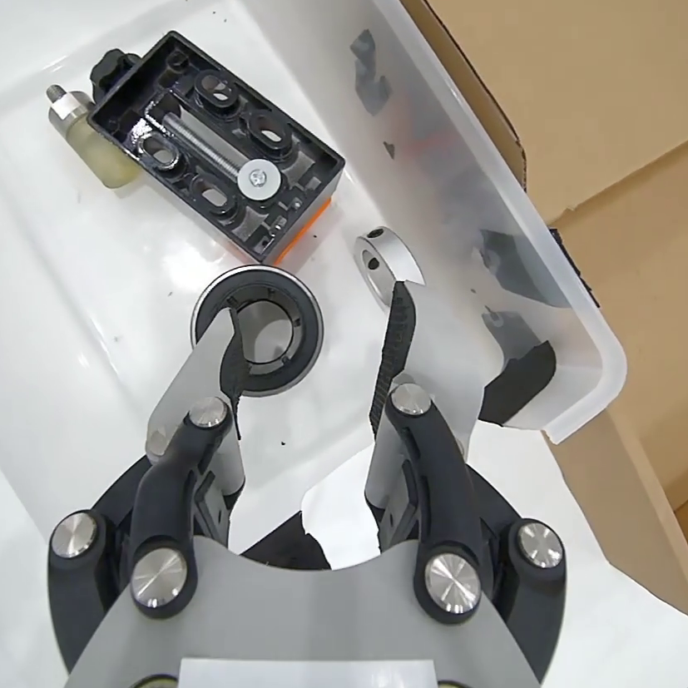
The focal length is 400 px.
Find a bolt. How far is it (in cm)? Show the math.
Position in the image: (87, 132)
Endpoints: (50, 86), (130, 182)
Size in pixels = sqrt((130 - 50)^2 + (182 - 86)^2) = 125 px
True size: about 6.7 cm
Distance from the camera = focal length * true size / size in pixels = 400 * 6.7 / 125 = 21.4 cm
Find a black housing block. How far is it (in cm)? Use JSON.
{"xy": [218, 165], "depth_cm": 18.4}
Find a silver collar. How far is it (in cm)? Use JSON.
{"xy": [386, 261], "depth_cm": 18.1}
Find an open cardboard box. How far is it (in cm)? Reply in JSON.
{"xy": [645, 87], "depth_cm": 18.0}
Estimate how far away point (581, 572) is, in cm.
23.1
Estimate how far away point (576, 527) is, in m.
0.232
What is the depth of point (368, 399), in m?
0.223
